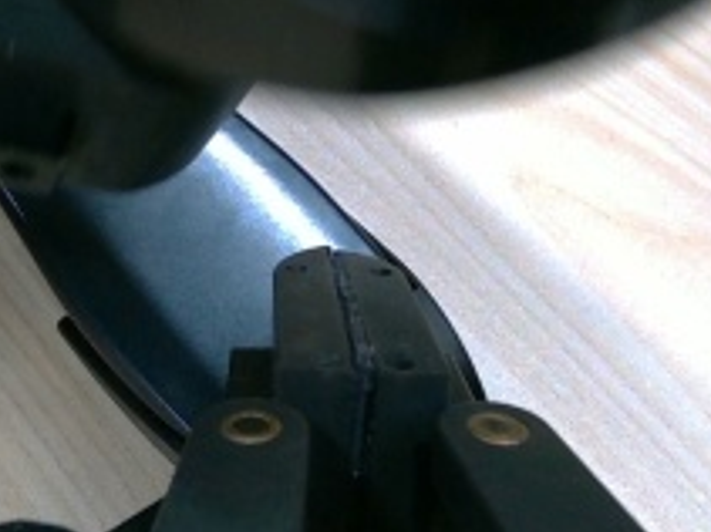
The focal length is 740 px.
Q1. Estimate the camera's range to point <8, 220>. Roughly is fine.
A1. 13 cm.

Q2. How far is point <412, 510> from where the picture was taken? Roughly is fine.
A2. 8 cm.

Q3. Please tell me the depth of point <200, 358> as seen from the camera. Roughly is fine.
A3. 9 cm.

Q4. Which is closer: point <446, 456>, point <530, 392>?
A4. Point <446, 456>.

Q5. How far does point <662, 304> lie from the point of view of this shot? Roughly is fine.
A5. 15 cm.

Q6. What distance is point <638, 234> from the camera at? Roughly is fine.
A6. 15 cm.

